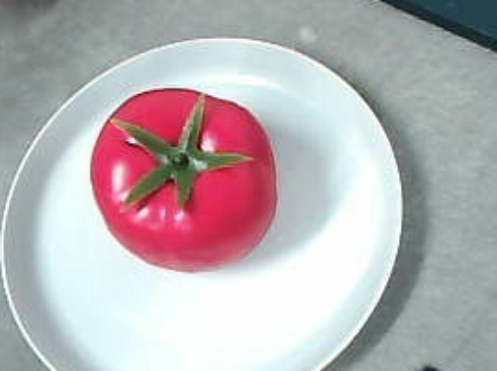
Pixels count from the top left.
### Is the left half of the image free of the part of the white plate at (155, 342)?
No.

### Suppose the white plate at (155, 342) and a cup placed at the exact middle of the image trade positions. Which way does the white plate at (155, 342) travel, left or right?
Right.

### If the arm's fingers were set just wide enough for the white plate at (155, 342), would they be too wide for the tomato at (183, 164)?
Yes.

